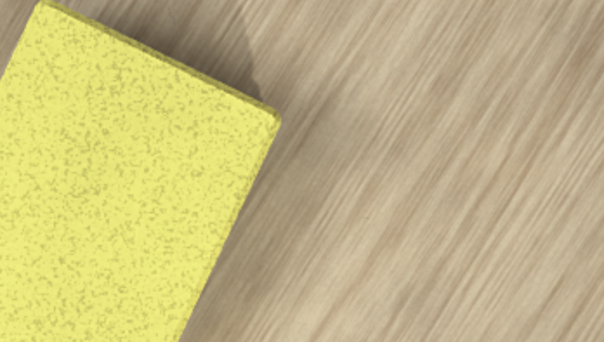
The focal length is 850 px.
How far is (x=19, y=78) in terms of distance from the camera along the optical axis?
0.656 feet

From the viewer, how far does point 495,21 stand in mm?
249

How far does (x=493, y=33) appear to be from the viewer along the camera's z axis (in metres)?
0.25

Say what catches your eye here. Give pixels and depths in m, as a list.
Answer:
- sponge (75, 235): 0.201 m

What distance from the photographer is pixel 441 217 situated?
244 mm
